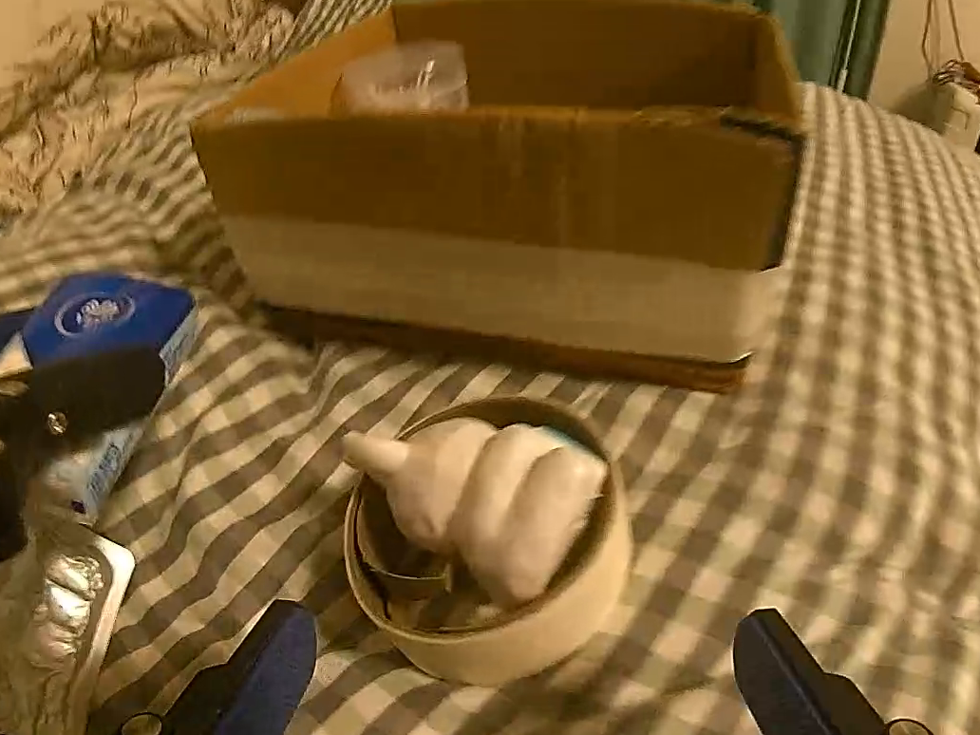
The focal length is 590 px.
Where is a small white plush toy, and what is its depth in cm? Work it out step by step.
Position in the image: (503, 499)
Opposite edges: (423, 548), (499, 427)
Size in pixels = √((499 - 423)² + (548 - 427)²) = 143 px
Real size ≈ 3.8 cm
Distance from the camera = focal length × real size / size in pixels = 590 × 3.8 / 143 = 15.7 cm
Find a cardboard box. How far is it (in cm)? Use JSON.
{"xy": [603, 213], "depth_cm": 16.4}
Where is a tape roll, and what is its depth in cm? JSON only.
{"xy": [392, 581], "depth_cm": 15.3}
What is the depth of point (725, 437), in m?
0.201
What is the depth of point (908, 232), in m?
0.280
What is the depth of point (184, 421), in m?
0.204
